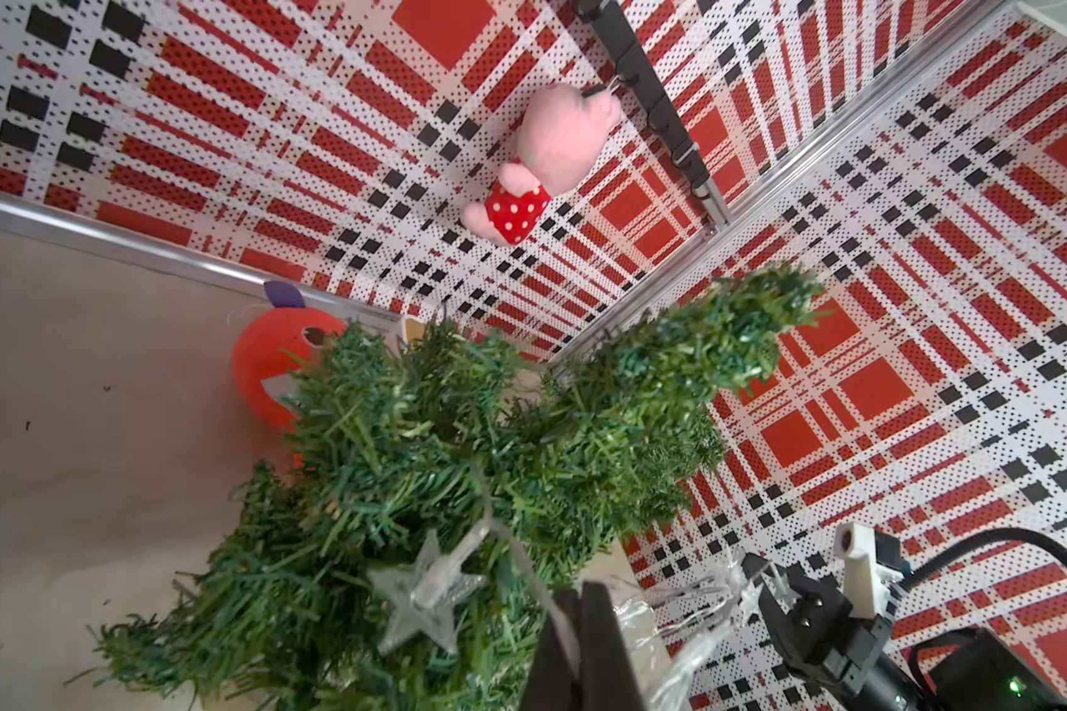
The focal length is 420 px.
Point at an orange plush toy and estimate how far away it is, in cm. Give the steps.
Position in the image: (290, 331)
Edge pixels: (249, 408), (304, 306)
Size in pixels = sqrt((304 - 249)**2 + (408 - 306)**2) = 116 px
Physical size ~ 9.7 cm
Distance from the camera = focal length * physical size / size in pixels = 420 * 9.7 / 116 = 35.1 cm
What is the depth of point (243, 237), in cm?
49.0
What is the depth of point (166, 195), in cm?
42.5
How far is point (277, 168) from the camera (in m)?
0.446
